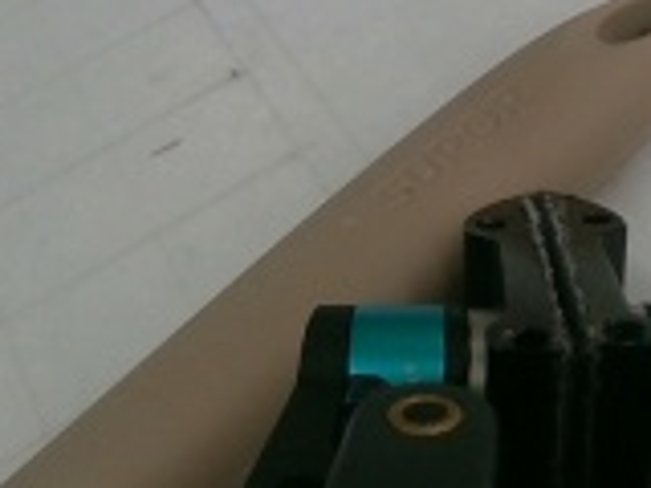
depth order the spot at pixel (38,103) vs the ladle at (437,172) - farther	spot at pixel (38,103)
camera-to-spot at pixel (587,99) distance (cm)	9.9
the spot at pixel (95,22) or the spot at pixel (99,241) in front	spot at pixel (99,241)
